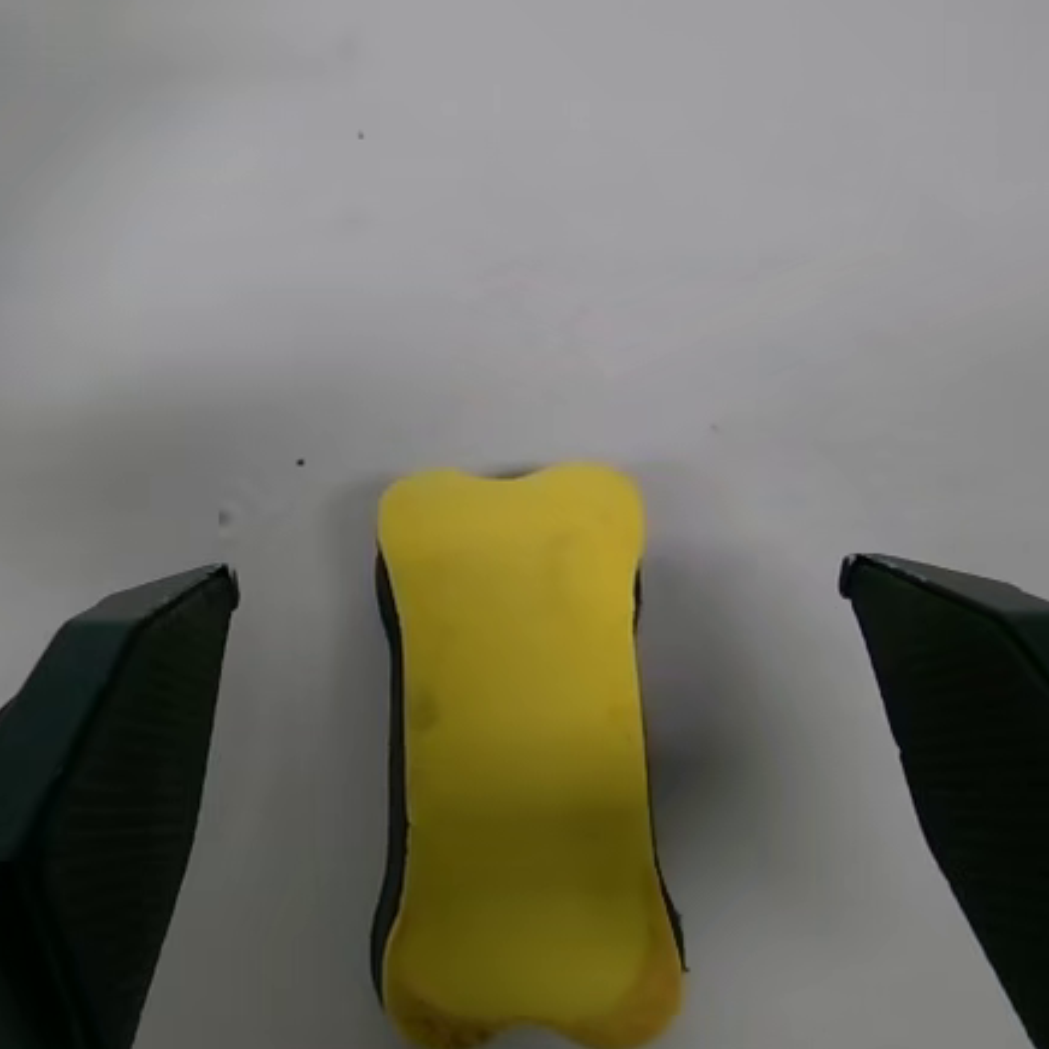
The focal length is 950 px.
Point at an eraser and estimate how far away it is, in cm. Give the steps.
Position in the image: (518, 732)
Edges: (529, 472), (529, 1026)
Size in the image = 1026 − 472 = 554 px
True size ≈ 6.7 cm
Depth = focal length × true size / size in the image = 950 × 6.7 / 554 = 11.5 cm
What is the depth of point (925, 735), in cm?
9.0
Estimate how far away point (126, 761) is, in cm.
7.2
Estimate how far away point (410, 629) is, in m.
0.119
